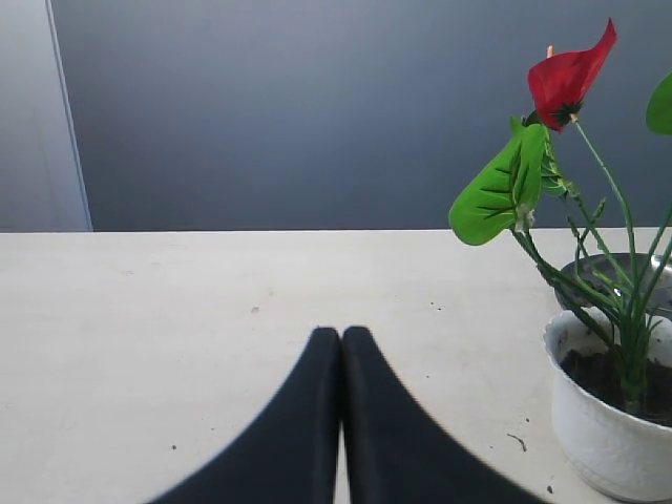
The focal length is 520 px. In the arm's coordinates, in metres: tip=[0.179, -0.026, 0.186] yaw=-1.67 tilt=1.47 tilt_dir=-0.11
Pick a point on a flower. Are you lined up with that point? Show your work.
Flower: pixel (566, 79)
Spot straight below the gripper: below the picture
Offset right in the picture ≈ 0.157 m
Offset up in the picture ≈ 0.272 m
Picture right, in the arm's axes = (cos(yaw), sin(yaw)) = (cos(-1.67), sin(-1.67)) = (-0.099, -0.995)
Picture up, in the arm's axes = (-sin(yaw), cos(yaw)) = (0.995, -0.099)
Move = offset right × picture right + offset up × picture up = 0.157 × (-0.099, -0.995) + 0.272 × (0.995, -0.099) = (0.255, -0.183) m
Target = tip + move = (0.179, -0.026) + (0.255, -0.183) = (0.434, -0.209) m
Distance to move = √(0.255² + (-0.183)²) = 0.314 m
Lined up (within 0.02 m)? 0.314 ≥ 0.02, so no
